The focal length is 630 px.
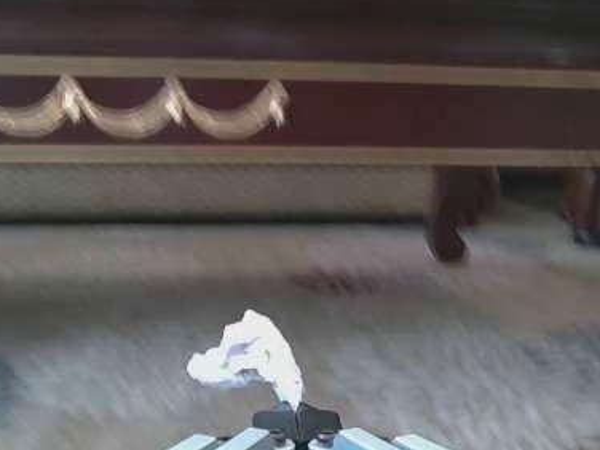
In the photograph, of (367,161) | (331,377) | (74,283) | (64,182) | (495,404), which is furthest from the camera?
(64,182)

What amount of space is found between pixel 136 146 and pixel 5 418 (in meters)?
0.361

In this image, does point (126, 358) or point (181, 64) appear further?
point (126, 358)

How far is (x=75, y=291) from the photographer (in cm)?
122.1

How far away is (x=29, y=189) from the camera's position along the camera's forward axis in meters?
1.744

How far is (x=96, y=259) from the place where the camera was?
148.1cm

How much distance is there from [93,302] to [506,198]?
1957 millimetres

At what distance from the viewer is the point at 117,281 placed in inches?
51.06

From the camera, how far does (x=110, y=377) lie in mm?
835

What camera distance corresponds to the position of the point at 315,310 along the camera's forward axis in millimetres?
1148

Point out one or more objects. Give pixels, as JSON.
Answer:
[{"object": "small crumpled white paper scrap", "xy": [246, 348]}]

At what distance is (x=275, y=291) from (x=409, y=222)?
83.9 centimetres

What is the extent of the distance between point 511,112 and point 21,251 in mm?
1236

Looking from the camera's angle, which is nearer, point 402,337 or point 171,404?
point 171,404

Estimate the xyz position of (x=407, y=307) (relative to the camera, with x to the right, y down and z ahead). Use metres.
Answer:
(0.202, 0.156, 1.190)

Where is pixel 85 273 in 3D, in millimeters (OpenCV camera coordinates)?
(-473, 107, 1346)

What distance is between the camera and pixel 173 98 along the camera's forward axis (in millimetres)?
679

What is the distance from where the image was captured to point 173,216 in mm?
1856
